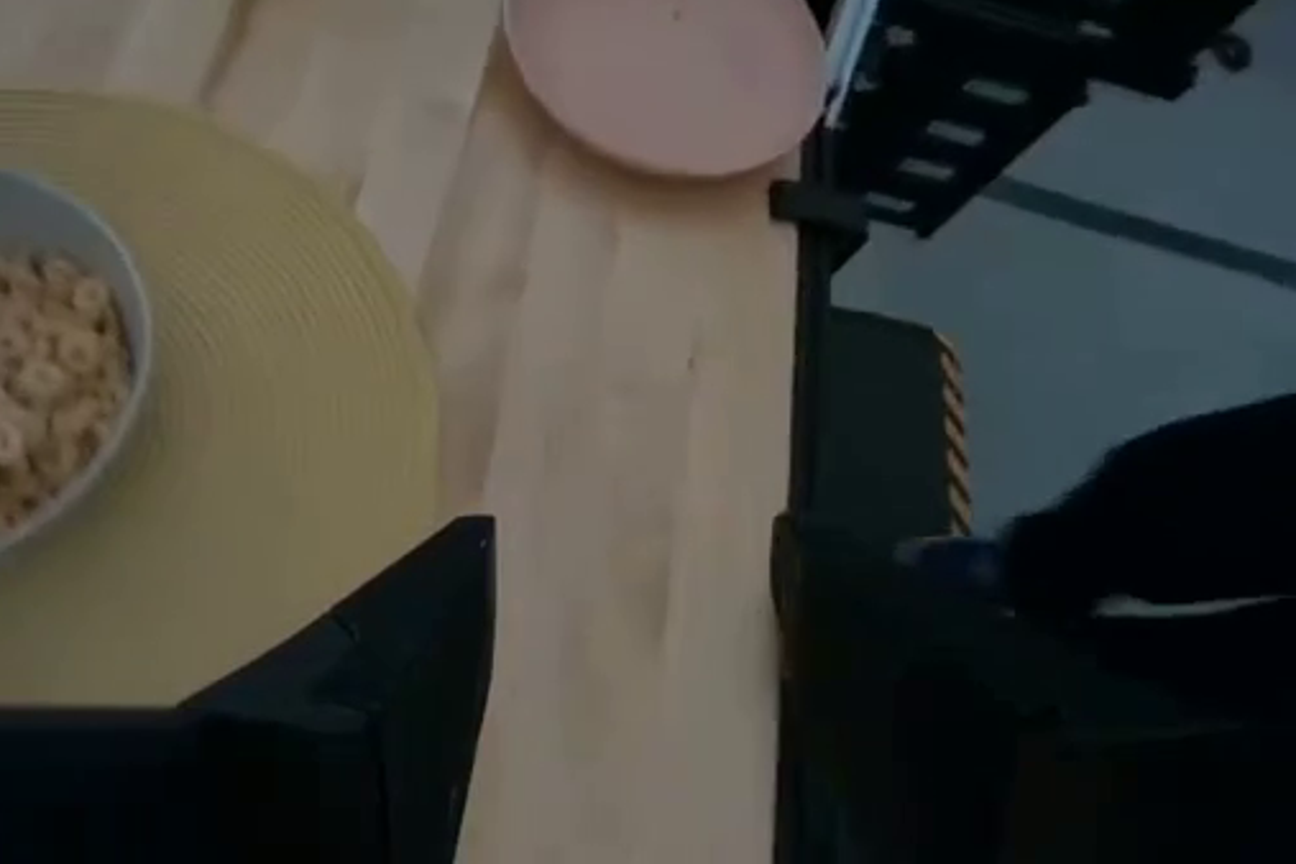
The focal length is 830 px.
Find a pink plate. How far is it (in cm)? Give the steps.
Pixel: (671, 60)
Edges: (517, 60), (821, 60)
Span in pixels = 821 − 517 = 304 px
Real span ≈ 18.9 cm
Depth = focal length × real span ÷ span in pixels = 830 × 18.9 ÷ 304 = 51.6 cm
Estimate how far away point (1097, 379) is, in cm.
156.5
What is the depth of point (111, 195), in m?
0.40
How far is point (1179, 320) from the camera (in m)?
1.70
